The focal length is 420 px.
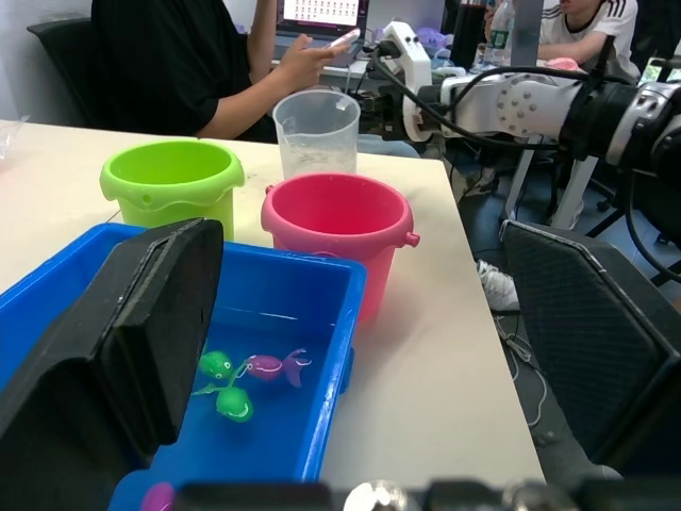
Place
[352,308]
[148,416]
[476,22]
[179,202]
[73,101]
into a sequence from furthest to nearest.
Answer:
[476,22] > [73,101] > [179,202] > [352,308] > [148,416]

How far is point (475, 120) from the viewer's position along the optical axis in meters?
0.394

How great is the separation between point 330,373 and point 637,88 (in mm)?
325

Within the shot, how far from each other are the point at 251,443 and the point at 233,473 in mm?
18

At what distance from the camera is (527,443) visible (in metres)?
0.258

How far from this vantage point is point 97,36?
80.3 centimetres

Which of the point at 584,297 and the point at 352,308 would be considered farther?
the point at 352,308

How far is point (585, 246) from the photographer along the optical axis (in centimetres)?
7.4

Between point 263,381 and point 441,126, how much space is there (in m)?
0.302

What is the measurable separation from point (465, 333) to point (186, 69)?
2.508 ft

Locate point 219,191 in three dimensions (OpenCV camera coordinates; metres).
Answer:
(-0.098, -0.050, 0.337)

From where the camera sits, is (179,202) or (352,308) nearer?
(352,308)

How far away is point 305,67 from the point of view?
879 mm

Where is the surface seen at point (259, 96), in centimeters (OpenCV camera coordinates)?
(-17.2, -32.9, 87.9)

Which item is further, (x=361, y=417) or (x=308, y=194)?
(x=308, y=194)

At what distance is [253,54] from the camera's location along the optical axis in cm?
100.0

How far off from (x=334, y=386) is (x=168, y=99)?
0.800 m

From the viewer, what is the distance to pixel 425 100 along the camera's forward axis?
407 millimetres

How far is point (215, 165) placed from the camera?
392mm

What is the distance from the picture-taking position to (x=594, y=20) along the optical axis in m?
1.472

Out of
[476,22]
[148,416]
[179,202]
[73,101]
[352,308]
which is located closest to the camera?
[148,416]

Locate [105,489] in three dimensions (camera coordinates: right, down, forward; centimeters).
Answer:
(-3.5, 3.6, 6.2)

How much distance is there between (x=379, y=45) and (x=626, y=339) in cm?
43.1
